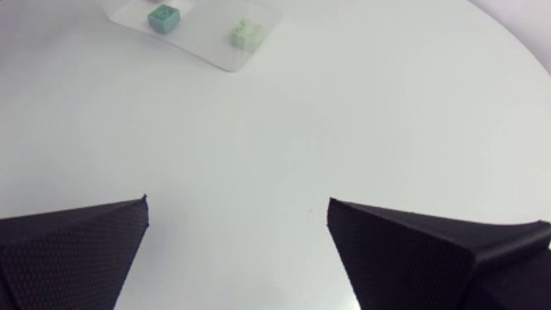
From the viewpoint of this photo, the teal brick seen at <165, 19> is 0.31 m away.
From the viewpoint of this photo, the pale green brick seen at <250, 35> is 0.31 m away.
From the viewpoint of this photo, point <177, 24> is 0.31 m away.
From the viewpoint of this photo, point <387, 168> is 0.31 m away.
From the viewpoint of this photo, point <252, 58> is 0.35 m away.
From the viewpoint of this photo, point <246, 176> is 0.29 m away.
